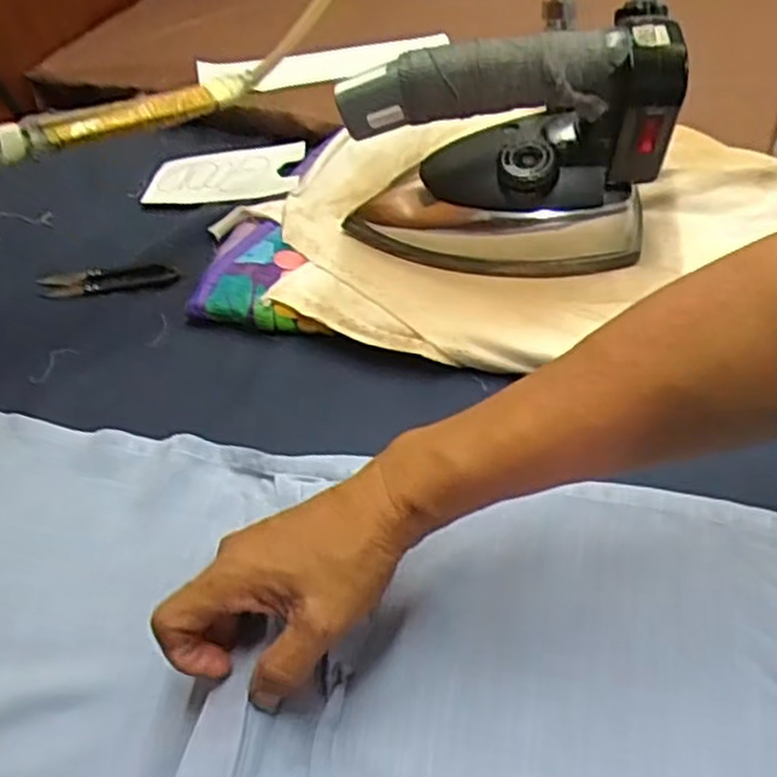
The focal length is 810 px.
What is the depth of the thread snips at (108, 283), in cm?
58.4
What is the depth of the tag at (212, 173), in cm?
65.8
